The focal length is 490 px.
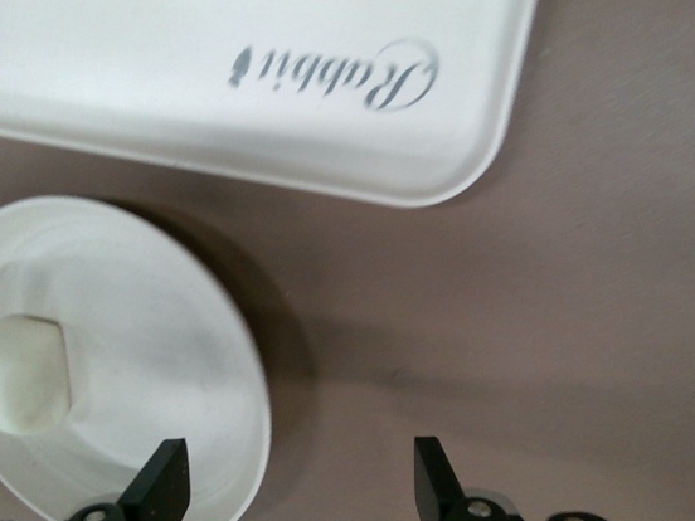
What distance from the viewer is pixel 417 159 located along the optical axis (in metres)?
0.201

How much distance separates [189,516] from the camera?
0.852 ft

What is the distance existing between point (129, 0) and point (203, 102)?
2.13 inches

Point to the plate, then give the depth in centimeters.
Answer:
(224,351), 24.0 centimeters

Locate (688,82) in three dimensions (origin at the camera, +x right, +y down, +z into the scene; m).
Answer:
(0.120, -0.063, 0.177)

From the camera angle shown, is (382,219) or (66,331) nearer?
(382,219)

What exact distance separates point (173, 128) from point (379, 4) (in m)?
0.105

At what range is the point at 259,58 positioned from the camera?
20.6 cm

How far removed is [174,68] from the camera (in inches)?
8.51

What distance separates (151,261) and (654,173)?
22.0 centimetres

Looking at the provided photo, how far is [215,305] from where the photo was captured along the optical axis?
230 mm

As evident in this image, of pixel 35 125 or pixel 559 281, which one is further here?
pixel 35 125

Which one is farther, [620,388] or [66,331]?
[66,331]

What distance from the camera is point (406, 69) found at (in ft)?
0.638

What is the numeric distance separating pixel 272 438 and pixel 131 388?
85 mm

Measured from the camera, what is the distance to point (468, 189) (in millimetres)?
202

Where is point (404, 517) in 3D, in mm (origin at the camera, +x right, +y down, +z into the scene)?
(30, 133, 247)

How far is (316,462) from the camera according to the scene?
0.252 meters
